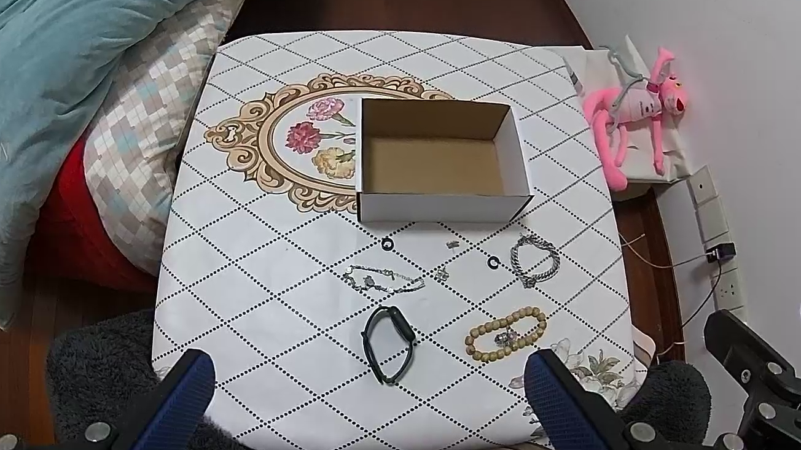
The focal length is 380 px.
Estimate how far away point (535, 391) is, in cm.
10.1
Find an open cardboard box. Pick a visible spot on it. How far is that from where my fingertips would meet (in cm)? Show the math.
Where the fingertips would meet: pixel (366, 339), depth ≈ 13.1 cm
Open cardboard box: pixel (440, 159), depth ≈ 44.0 cm
Forward = object depth - fingertip depth = 44.0 - 13.1 = 30.9 cm
Right of the fingertips ≈ 8.8 cm
Down from the fingertips ≈ -13.4 cm
Total distance = sqrt(forward^2 + right^2 + down^2) = sqrt(30.9^2 + 8.8^2 + (-13.4)^2) = 34.8 cm
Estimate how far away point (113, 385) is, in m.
0.280
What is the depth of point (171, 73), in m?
0.470
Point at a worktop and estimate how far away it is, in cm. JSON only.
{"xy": [265, 254], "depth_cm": 40.1}
